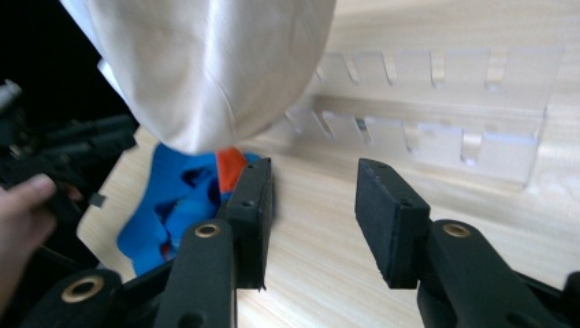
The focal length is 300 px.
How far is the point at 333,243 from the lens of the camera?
264mm

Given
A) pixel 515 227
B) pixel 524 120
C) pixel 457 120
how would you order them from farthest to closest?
1. pixel 457 120
2. pixel 524 120
3. pixel 515 227

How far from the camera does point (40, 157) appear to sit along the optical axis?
0.290 meters

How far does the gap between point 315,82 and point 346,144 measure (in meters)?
0.108

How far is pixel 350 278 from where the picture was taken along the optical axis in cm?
24.4

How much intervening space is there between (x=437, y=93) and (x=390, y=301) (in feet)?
0.607

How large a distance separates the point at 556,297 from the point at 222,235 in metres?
0.068

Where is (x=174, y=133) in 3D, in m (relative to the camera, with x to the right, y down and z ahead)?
(-0.076, -0.020, 0.195)

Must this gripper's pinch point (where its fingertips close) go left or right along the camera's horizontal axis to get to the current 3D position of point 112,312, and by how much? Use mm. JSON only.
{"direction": "left", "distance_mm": 40}

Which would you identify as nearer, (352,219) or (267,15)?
(267,15)

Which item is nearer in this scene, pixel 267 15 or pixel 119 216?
pixel 267 15

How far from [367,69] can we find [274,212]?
170 millimetres

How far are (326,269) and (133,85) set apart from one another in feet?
0.666

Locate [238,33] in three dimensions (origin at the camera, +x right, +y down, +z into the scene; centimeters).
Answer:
(-2.8, -7.1, 16.2)

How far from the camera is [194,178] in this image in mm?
362

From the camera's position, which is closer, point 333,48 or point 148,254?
point 148,254

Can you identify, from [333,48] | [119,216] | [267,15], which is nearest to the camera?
[267,15]

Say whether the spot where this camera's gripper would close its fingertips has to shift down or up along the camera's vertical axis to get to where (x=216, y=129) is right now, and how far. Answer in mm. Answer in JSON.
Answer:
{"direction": "up", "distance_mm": 28}

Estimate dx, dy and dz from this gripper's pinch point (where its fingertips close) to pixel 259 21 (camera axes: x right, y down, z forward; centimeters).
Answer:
(-2.6, -8.7, 5.5)

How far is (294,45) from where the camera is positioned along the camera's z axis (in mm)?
196

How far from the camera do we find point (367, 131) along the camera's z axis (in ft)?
0.796

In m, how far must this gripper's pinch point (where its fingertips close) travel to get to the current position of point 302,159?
0.211

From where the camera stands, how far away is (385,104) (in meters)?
0.298

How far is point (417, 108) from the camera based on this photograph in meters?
0.278

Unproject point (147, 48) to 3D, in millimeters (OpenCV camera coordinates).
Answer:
(-81, -65, 167)

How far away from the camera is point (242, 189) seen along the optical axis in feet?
0.273

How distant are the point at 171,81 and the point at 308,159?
0.173 m
